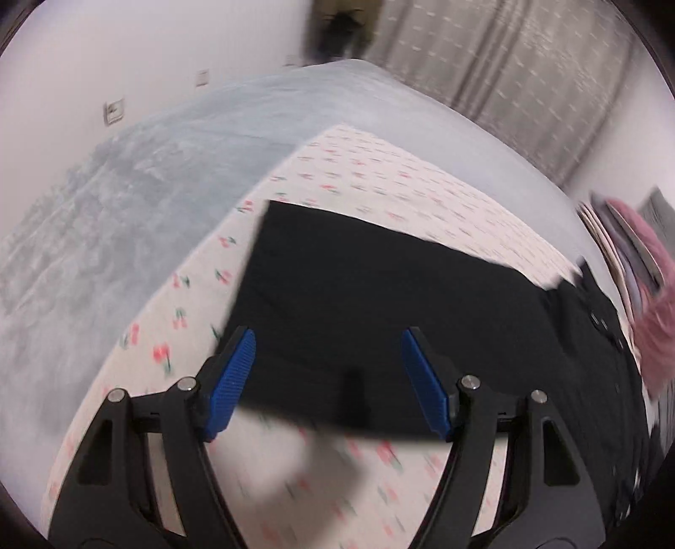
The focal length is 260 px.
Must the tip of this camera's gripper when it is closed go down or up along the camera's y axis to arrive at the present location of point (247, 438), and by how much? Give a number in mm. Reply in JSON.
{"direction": "down", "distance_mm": 54}

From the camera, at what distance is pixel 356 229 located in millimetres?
213

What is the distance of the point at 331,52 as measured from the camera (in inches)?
52.39

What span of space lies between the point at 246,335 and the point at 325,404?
2.38 inches

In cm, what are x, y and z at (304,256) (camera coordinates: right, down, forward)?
(-1.8, -1.2, 18.4)

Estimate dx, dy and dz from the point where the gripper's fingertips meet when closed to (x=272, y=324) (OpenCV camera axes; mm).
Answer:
(-33, -5, 18)

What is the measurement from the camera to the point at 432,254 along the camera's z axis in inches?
8.77

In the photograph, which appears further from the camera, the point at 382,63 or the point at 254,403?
the point at 382,63

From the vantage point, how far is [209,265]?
162mm

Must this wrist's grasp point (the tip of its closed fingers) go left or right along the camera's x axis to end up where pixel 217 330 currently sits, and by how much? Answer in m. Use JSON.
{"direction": "left", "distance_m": 0.065}

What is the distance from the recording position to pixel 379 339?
0.16m

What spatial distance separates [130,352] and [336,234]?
171 millimetres

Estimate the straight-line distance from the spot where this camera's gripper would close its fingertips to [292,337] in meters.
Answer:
0.03

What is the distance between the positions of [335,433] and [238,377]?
0.07 metres

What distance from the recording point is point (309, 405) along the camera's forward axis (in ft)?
0.41

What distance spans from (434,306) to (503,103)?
6.293 feet

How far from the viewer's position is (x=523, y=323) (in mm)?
206

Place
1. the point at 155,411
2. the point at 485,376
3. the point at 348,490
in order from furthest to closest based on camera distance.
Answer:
the point at 485,376 > the point at 348,490 > the point at 155,411

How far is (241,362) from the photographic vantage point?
96mm

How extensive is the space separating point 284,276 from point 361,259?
6.1 cm

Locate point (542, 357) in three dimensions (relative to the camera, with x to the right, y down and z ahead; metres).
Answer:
(0.220, 0.087, 0.185)

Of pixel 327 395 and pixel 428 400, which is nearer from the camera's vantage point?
pixel 428 400

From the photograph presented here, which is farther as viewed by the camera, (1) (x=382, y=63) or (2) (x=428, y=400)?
(1) (x=382, y=63)

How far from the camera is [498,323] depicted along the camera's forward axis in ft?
0.65

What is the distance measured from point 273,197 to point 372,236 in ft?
0.30

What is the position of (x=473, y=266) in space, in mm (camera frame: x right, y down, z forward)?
(147, -7, 233)

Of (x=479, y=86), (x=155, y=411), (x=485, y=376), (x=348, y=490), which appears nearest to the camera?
(x=155, y=411)
